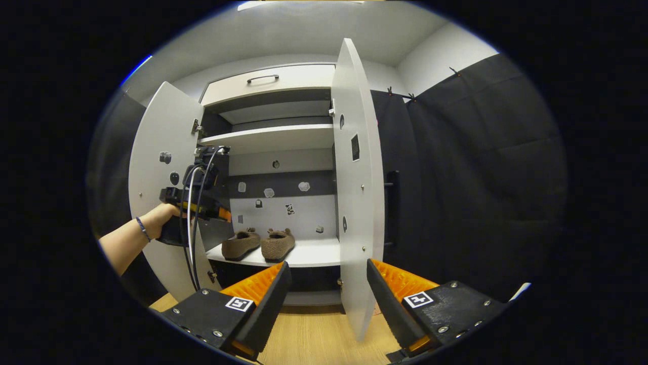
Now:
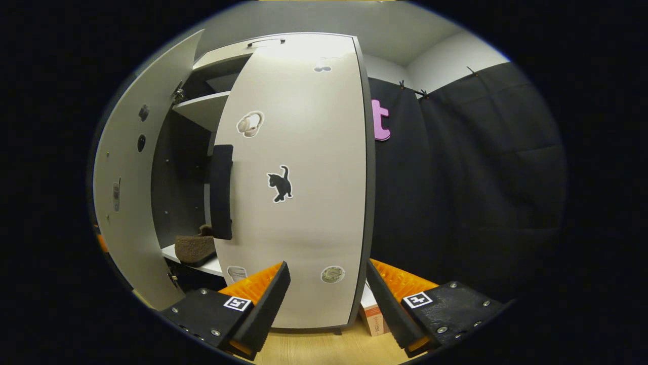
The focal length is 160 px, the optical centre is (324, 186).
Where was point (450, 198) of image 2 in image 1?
[440, 195]
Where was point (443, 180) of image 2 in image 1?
[432, 179]
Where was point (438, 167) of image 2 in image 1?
[427, 167]
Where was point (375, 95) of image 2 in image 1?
hidden
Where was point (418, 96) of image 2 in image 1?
[406, 100]
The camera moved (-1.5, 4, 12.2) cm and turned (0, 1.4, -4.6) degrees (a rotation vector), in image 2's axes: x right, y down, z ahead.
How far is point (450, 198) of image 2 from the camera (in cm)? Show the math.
Same point in image 1: (440, 195)
Lens distortion: too large to triangulate
Depth ≈ 63.5 cm
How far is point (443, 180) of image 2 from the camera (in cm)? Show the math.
Same point in image 1: (432, 179)
Lens distortion: too large to triangulate
Depth ≈ 68.3 cm
